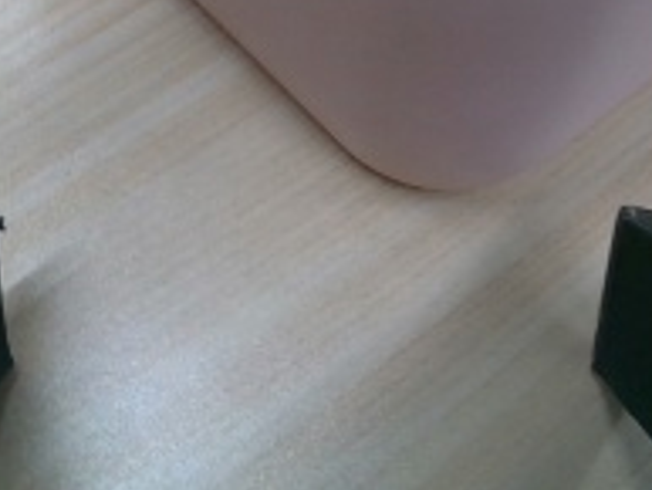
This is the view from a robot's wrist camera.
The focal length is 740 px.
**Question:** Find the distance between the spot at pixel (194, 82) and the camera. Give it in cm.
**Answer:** 12.1

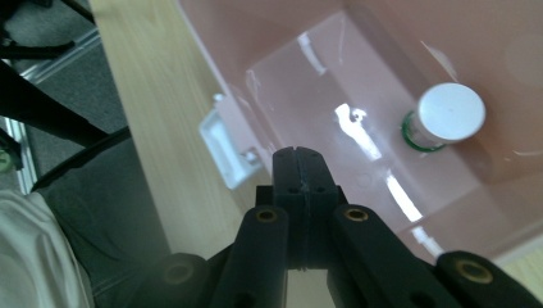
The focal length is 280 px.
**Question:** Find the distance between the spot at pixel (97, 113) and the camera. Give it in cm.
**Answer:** 112.2

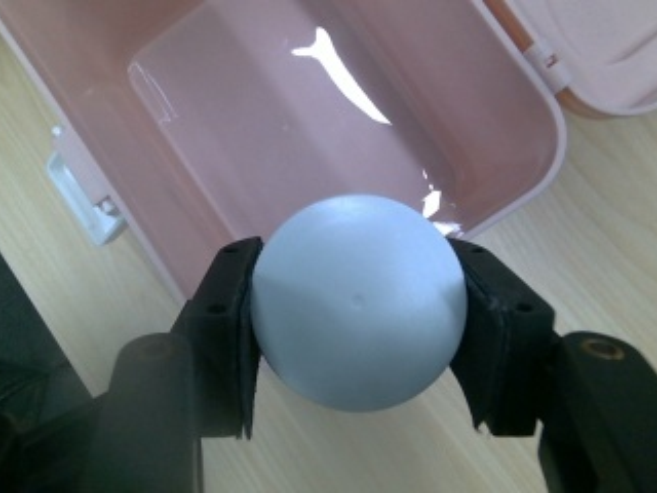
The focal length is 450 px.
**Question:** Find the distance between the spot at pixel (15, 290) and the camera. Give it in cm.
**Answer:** 37.8

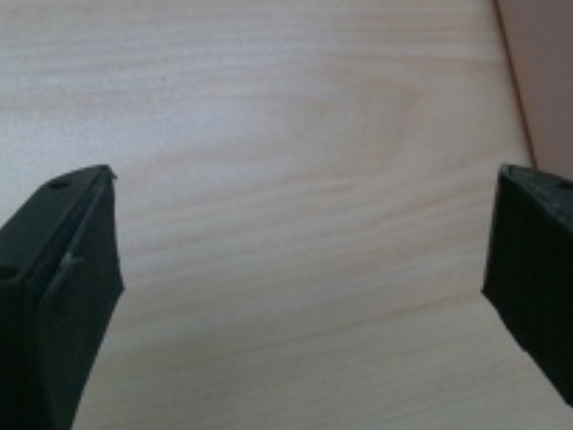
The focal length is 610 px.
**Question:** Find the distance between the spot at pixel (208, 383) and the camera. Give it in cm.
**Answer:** 16.0

